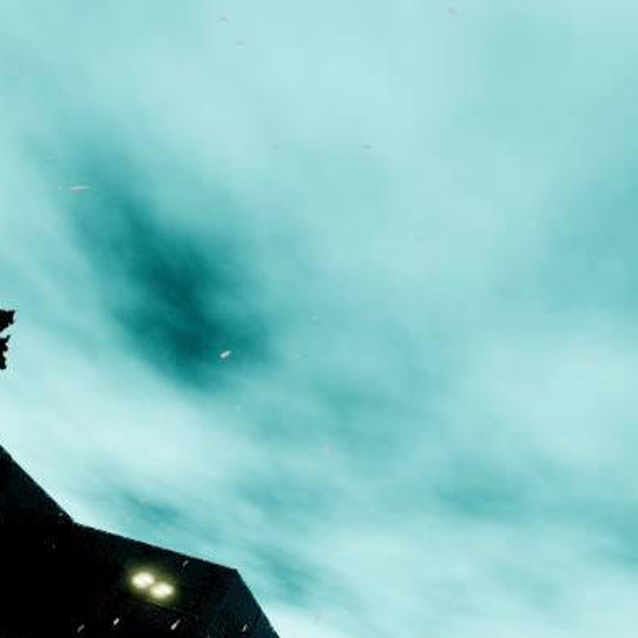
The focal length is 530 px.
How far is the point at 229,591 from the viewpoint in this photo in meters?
39.5

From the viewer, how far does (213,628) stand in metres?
38.2

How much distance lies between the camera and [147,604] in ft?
130

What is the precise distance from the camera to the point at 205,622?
37202 millimetres

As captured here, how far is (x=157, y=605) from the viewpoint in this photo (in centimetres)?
3923

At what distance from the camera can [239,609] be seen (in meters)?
41.6
